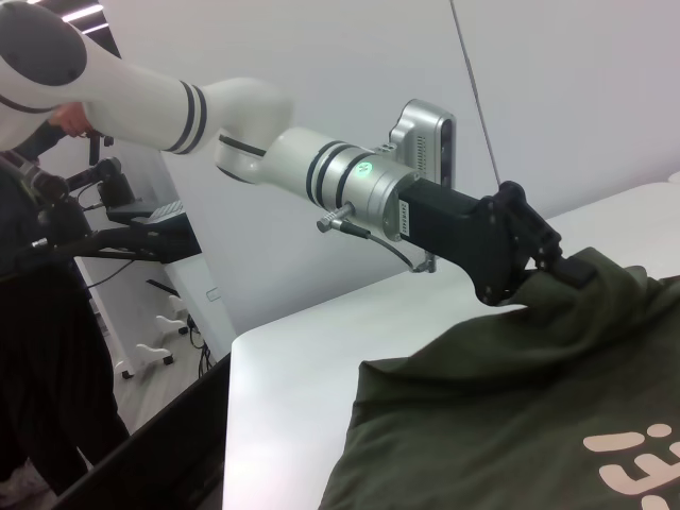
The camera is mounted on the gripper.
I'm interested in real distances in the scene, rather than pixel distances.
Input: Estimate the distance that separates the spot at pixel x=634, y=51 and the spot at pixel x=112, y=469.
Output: roughly 79.5 cm
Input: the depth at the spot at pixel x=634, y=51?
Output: roughly 84.0 cm
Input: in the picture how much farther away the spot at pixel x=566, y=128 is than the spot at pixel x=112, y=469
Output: roughly 20.9 cm
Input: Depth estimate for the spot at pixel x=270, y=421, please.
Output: roughly 57.1 cm
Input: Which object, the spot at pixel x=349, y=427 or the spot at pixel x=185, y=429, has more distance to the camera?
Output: the spot at pixel x=185, y=429
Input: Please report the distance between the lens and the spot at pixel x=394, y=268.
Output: roughly 87.7 cm
